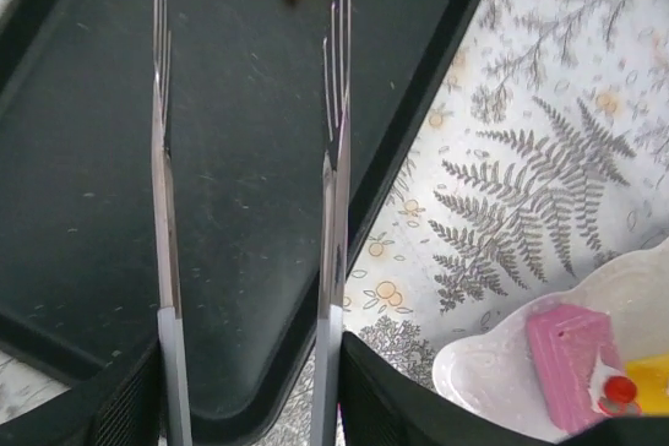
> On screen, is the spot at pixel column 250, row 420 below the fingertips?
Yes.
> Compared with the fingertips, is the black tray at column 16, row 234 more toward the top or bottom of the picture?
The black tray at column 16, row 234 is nearer the top of the picture than the fingertips.
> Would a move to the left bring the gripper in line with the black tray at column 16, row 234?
yes
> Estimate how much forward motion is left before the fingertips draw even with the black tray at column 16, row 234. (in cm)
It's 12.8 cm.
